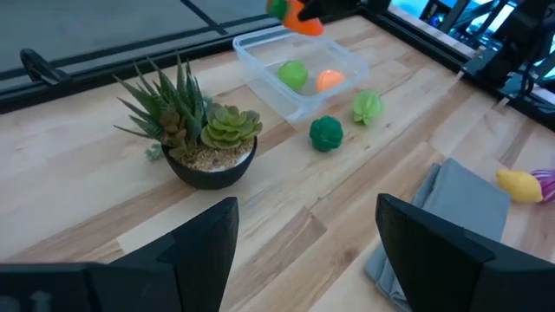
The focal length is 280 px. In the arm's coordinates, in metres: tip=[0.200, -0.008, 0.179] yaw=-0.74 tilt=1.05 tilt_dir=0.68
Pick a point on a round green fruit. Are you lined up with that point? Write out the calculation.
Round green fruit: at (291, 73)
Spot straight below the gripper: (238, 310)
Offset right in the picture: about 0.049 m
Offset up in the picture: about 0.337 m
Picture right, in the arm's axes = (cos(yaw), sin(yaw)) = (cos(-0.74), sin(-0.74)) = (0.738, -0.674)
Picture up, in the arm's axes = (-sin(yaw), cos(yaw)) = (0.674, 0.738)
Move = offset right * picture right + offset up * picture up = 0.049 * (0.738, -0.674) + 0.337 * (0.674, 0.738) = (0.263, 0.216) m
New position = tip + move = (0.200, -0.008) + (0.263, 0.216) = (0.463, 0.208) m
Length of the move = sqrt(0.263^2 + 0.216^2) = 0.340 m
Lined up (within 0.02 m)? 0.340 >= 0.02, so no
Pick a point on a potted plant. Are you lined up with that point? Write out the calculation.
Potted plant: at (205, 133)
Spot straight below the gripper: (238, 310)
Offset right in the picture: about -0.057 m
Offset up in the picture: about 0.147 m
Picture right, in the arm's axes = (cos(yaw), sin(yaw)) = (cos(-0.74), sin(-0.74)) = (0.738, -0.674)
Picture up, in the arm's axes = (-sin(yaw), cos(yaw)) = (0.674, 0.738)
Move = offset right * picture right + offset up * picture up = -0.057 * (0.738, -0.674) + 0.147 * (0.674, 0.738) = (0.057, 0.147) m
New position = tip + move = (0.200, -0.008) + (0.057, 0.147) = (0.257, 0.139) m
Length of the move = sqrt(0.057^2 + 0.147^2) = 0.158 m
Lined up (within 0.02 m)? 0.158 >= 0.02, so no
